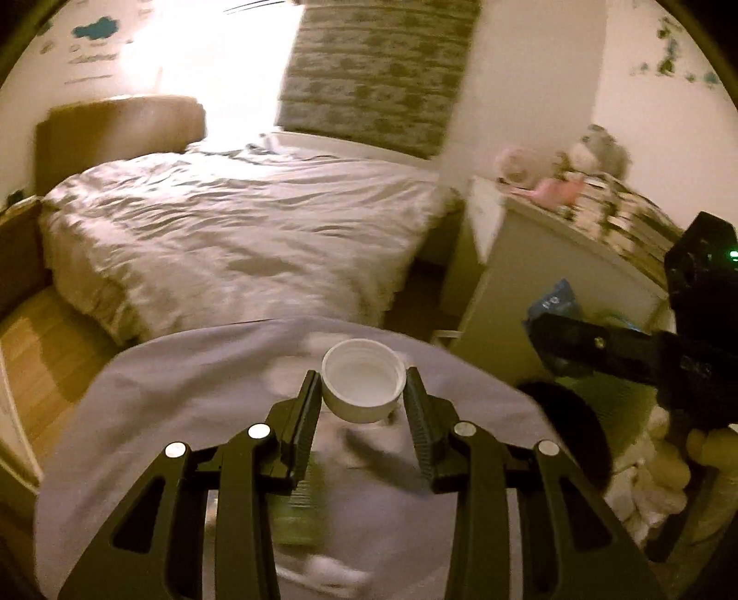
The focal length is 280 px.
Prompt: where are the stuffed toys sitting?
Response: on top of the cabinet

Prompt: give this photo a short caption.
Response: a gripper holds a small white cap in a bedroom.

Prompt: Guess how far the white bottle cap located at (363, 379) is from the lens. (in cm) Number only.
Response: 11.3

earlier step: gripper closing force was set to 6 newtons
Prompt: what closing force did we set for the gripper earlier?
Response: it was set to 6 newtons.

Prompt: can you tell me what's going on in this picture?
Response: a black gripper is holding a small white round cap-like object over a cloth-covered table in a bedroom, with a bed and a patterned window shade behind it.

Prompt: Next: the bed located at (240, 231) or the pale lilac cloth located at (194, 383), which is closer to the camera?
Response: pale lilac cloth

